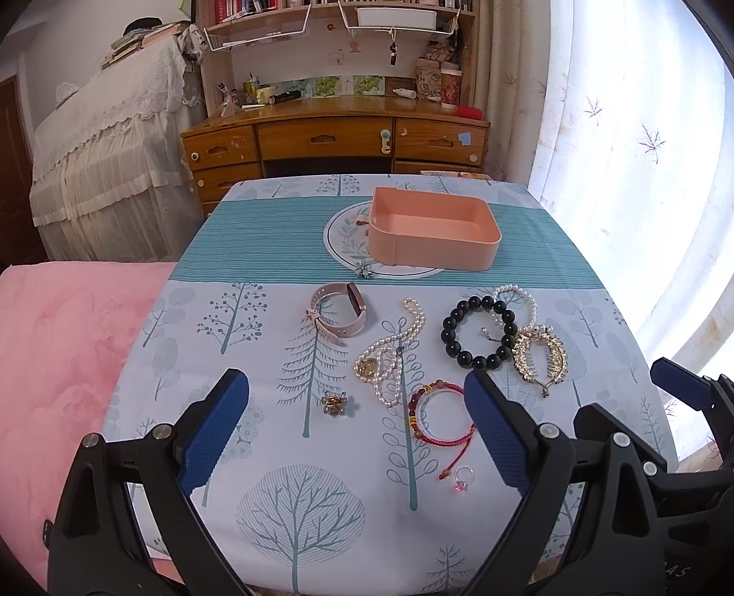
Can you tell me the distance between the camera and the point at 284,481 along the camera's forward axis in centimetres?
19.3

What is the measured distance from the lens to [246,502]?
176 millimetres

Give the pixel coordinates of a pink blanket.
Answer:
(60, 348)

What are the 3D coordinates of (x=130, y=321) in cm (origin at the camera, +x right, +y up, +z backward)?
(-49.2, -5.6, -45.3)

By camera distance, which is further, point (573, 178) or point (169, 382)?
point (573, 178)

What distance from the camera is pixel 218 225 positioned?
17.57 inches

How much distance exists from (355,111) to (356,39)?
64.5cm

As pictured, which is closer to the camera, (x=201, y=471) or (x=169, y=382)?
(x=201, y=471)

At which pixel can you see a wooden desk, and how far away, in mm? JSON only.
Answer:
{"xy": [336, 138], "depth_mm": 900}

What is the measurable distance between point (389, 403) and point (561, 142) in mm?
643

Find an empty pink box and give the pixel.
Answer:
[435, 237]

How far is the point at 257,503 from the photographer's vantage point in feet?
0.580

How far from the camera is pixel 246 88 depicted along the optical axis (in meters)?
1.078

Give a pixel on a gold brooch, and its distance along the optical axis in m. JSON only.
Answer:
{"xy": [334, 403], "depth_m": 0.229}

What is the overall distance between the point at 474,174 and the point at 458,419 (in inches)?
33.90

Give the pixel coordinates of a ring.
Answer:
(463,475)

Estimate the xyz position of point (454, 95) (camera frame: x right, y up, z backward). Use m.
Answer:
(0.365, 0.816, -0.919)

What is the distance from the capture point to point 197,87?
885 mm

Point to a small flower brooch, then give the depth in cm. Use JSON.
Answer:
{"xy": [363, 269], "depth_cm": 35.4}

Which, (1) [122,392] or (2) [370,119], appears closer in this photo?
(1) [122,392]

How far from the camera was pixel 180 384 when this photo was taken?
24.5 centimetres

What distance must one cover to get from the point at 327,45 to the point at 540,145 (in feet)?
3.738

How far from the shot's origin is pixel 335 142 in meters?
0.913
